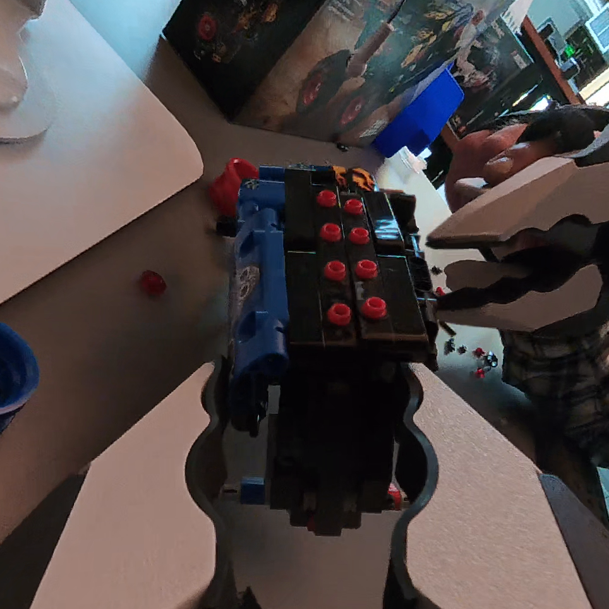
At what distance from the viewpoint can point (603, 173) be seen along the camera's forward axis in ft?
0.727

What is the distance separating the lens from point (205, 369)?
125mm

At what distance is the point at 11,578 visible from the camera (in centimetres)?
6.7

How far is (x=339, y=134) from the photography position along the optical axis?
1.705 ft

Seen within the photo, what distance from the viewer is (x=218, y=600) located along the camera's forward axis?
0.063 metres

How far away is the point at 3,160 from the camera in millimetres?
203

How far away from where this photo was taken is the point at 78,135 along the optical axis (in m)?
0.244

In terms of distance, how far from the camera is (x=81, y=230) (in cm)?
20.9

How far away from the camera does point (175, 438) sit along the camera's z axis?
0.098 m
